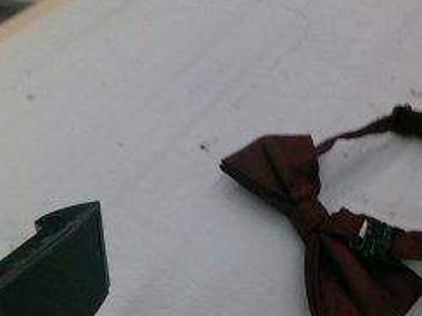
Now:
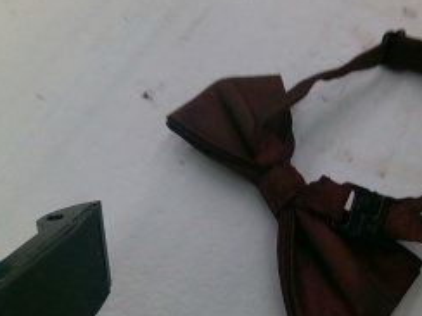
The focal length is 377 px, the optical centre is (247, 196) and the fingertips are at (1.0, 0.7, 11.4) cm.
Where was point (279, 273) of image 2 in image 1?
[305, 282]
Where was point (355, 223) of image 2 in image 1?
[368, 245]
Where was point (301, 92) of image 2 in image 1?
[327, 146]
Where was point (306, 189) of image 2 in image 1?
[329, 218]
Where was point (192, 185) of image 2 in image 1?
[237, 216]
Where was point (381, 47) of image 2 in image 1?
[391, 117]
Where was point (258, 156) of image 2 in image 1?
[291, 191]
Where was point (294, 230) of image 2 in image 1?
[318, 249]
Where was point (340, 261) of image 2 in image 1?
[355, 273]
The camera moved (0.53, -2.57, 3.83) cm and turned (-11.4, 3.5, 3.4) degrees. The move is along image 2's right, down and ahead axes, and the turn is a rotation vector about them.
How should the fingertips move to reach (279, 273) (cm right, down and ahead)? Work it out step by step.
Same point in image 1: (305, 282)
Lens distortion: small
Corrected for the turn = (305, 282) rotated by (11.4, -3.5, -3.4) degrees = (283, 202)
Parallax in y = 202 − 273 = -71 px
Pixels from centre = 202 − 196 = 6 px
Depth = (focal length × move down − pixels from centre × move ahead) / parallax = (377 × (-2.57) − 6 × 3.83) / (-71) = (-968.89 − 22.98) / (-71) = -991.87 / (-71) = 14.0 cm
Right of the camera = (x − centre x) × depth / focal length = (279 − 247) × 14.0 / 377 = 1.2 cm
Down from the camera = (y − centre y) × depth / focal length = (273 − 196) × 14.0 / 377 = 2.9 cm
Offset = (right, down, depth) − fingertips = (1.2, 2.9, 14.0) − (1.0, 0.7, 11.4) = (0.2, 2.2, 2.6) cm
Between the fingers? no
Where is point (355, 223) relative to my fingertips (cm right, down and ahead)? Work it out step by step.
Same point in image 1: (368, 245)
Lens distortion: small
Corrected for the turn = (368, 245) rotated by (11.4, -3.5, -3.4) degrees = (343, 163)
Parallax in y = 163 − 223 = -60 px
Pixels from centre = 163 − 196 = -33 px
Depth = (focal length × move down − pixels from centre × move ahead) / parallax = (377 × (-2.57) − (-33) × 3.83) / (-60) = (-968.89 − (-126.39)) / (-60) = -842.5 / (-60) = 14.0 cm
Right of the camera = (x − centre x) × depth / focal length = (355 − 247) × 14.0 / 377 = 4.0 cm
Down from the camera = (y − centre y) × depth / focal length = (223 − 196) × 14.0 / 377 = 1.0 cm
Offset = (right, down, depth) − fingertips = (4.0, 1.0, 14.0) − (1.0, 0.7, 11.4) = (3.0, 0.3, 2.6) cm
Between the fingers? no
